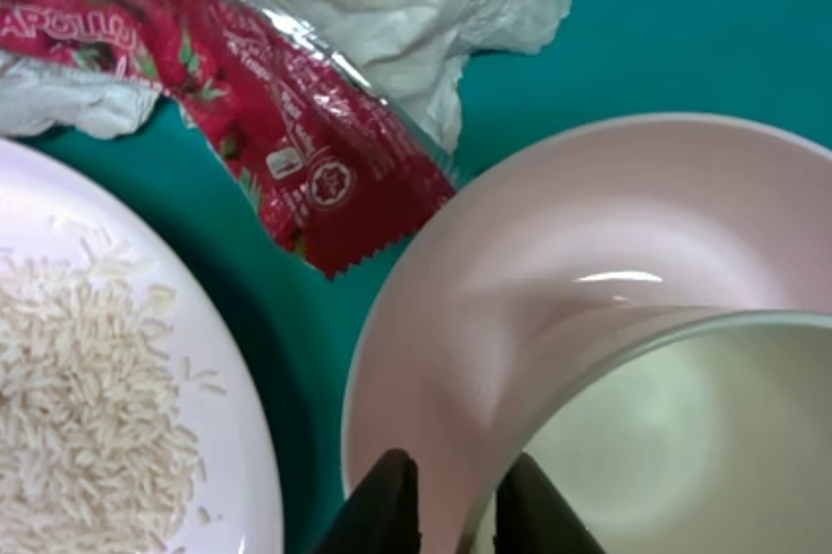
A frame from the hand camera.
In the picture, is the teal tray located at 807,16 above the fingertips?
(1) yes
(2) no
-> 1
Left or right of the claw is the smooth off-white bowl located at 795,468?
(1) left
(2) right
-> 2
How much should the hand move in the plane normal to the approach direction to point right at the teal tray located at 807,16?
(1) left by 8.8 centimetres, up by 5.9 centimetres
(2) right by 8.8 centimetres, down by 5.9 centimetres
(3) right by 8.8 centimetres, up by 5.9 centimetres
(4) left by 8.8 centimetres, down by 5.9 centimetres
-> 3
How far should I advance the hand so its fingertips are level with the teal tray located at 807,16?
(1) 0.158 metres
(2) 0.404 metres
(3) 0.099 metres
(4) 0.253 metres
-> 3
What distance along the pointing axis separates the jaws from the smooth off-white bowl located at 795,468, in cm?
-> 1.5 centimetres
